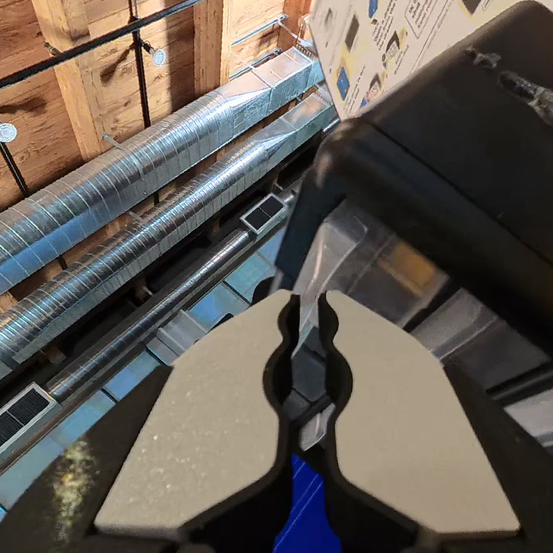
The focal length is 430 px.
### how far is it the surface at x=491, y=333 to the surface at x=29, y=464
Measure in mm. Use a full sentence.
The surface at x=29, y=464 lies at a distance from the surface at x=491, y=333 of about 5538 millimetres.

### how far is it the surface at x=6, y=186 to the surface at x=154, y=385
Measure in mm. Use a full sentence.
The surface at x=154, y=385 lies at a distance from the surface at x=6, y=186 of about 3924 millimetres.

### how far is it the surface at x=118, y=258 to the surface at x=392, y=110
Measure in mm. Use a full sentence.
The surface at x=392, y=110 lies at a distance from the surface at x=118, y=258 of about 3929 millimetres.

